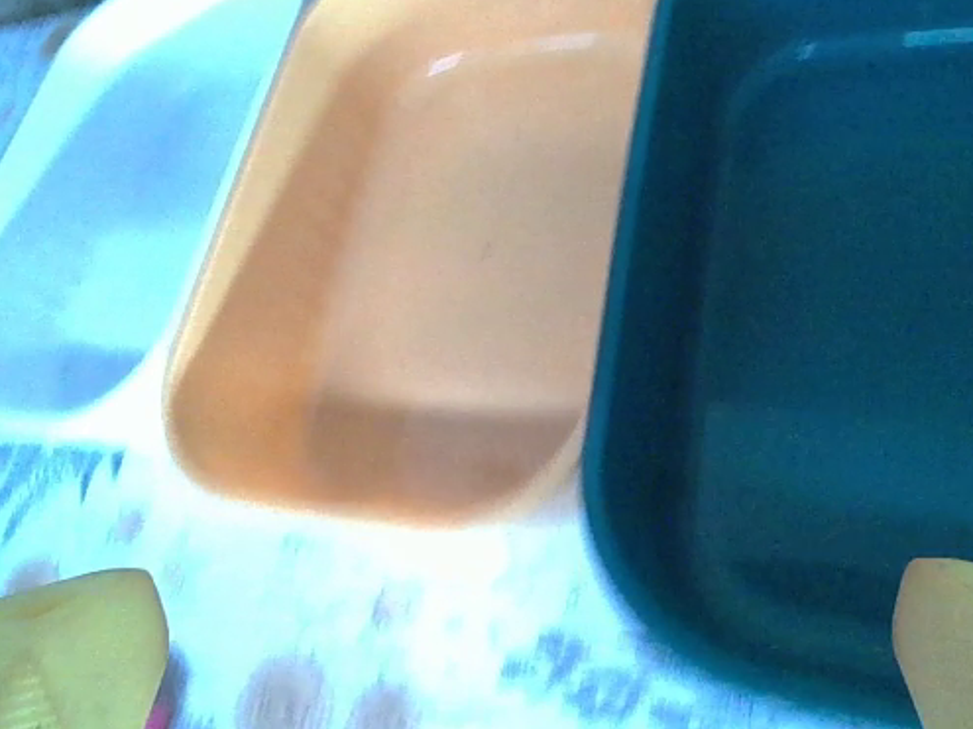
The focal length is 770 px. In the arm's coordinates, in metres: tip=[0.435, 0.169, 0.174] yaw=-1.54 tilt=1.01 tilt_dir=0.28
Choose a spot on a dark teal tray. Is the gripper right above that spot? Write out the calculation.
Dark teal tray: at (889, 274)
Spot straight below the gripper: (678, 667)
Offset right in the image ≈ 0.072 m
Offset up in the image ≈ 0.119 m
Image right, in the arm's axes = (cos(yaw), sin(yaw)) = (cos(-1.54), sin(-1.54)) = (0.031, -1.000)
Image up, in the arm's axes = (-sin(yaw), cos(yaw)) = (1.000, 0.031)
Move = offset right × image right + offset up × image up = 0.072 × (0.031, -1.000) + 0.119 × (1.000, 0.031) = (0.121, -0.068) m
New position = tip + move = (0.435, 0.169) + (0.121, -0.068) = (0.556, 0.101) m
Length of the move = √(0.121² + (-0.068)²) = 0.139 m
Lined up (within 0.02 m)? 0.139 ≥ 0.02, so no
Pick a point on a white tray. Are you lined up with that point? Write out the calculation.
White tray: at (103, 234)
Spot straight below the gripper: (678, 667)
Offset right in the image ≈ -0.298 m
Offset up in the image ≈ 0.233 m
Image right, in the arm's axes = (cos(yaw), sin(yaw)) = (cos(-1.54), sin(-1.54)) = (0.031, -1.000)
Image up, in the arm's axes = (-sin(yaw), cos(yaw)) = (1.000, 0.031)
Move = offset right × image right + offset up × image up = -0.298 × (0.031, -1.000) + 0.233 × (1.000, 0.031) = (0.224, 0.305) m
New position = tip + move = (0.435, 0.169) + (0.224, 0.305) = (0.659, 0.474) m
Length of the move = √(0.224² + 0.305²) = 0.378 m
Lined up (within 0.02 m)? 0.378 ≥ 0.02, so no
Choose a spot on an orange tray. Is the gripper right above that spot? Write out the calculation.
Orange tray: at (437, 215)
Spot straight below the gripper: (678, 667)
Offset right in the image ≈ -0.095 m
Offset up in the image ≈ 0.190 m
Image right, in the arm's axes = (cos(yaw), sin(yaw)) = (cos(-1.54), sin(-1.54)) = (0.031, -1.000)
Image up, in the arm's axes = (-sin(yaw), cos(yaw)) = (1.000, 0.031)
Move = offset right × image right + offset up × image up = -0.095 × (0.031, -1.000) + 0.190 × (1.000, 0.031) = (0.187, 0.101) m
New position = tip + move = (0.435, 0.169) + (0.187, 0.101) = (0.622, 0.270) m
Length of the move = √(0.187² + 0.101²) = 0.213 m
Lined up (within 0.02 m)? 0.213 ≥ 0.02, so no
